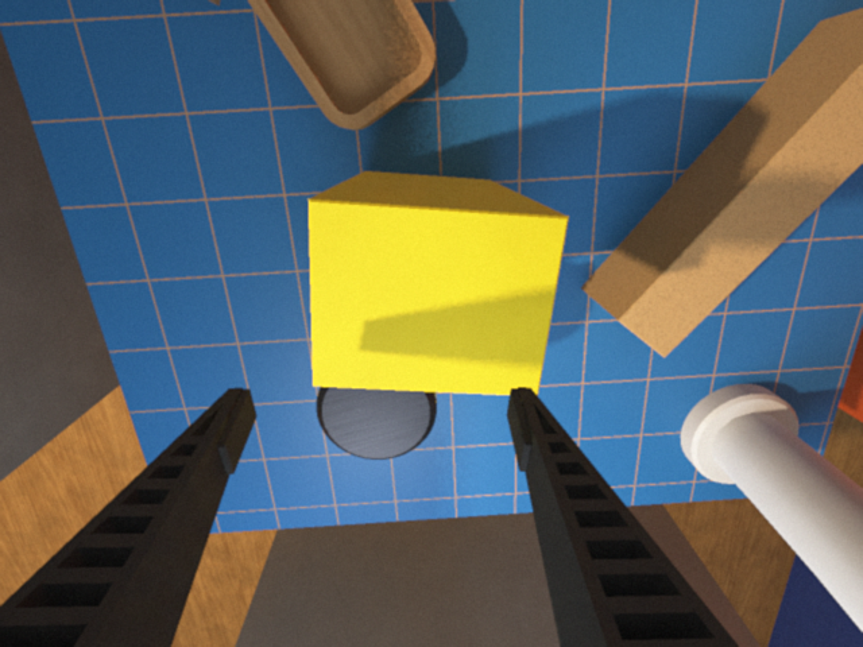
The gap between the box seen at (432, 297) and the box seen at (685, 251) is 7.9 cm.
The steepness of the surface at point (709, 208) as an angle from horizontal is 90 degrees.
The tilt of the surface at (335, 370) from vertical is 90 degrees.
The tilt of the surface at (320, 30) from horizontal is 0 degrees.
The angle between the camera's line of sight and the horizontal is 69 degrees.
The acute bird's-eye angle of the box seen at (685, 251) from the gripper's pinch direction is 54 degrees.
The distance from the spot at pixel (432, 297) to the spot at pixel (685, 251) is 18.8 cm.
